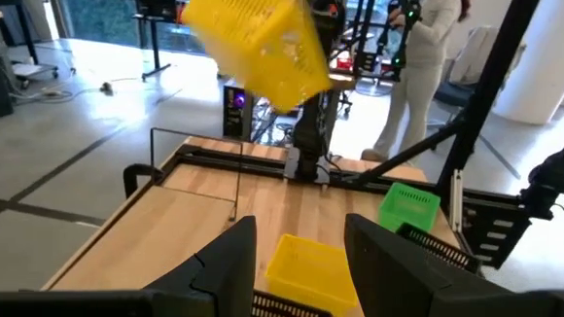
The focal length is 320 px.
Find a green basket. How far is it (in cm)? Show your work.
Pixel: (408, 206)
Edge pixels: (382, 202), (435, 220)
Span in the image = √((435 - 382)² + (220 - 202)²) = 56 px
Physical span ≈ 12.7 cm
Distance = focal length · physical span / span in the image = 320 · 12.7 / 56 = 72.6 cm
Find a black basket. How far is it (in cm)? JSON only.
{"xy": [413, 232], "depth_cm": 66.5}
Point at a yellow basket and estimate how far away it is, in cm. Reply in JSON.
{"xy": [307, 274], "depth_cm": 59.6}
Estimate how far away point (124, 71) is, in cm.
442.3
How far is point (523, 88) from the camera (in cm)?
379.9
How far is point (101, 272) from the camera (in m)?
0.503
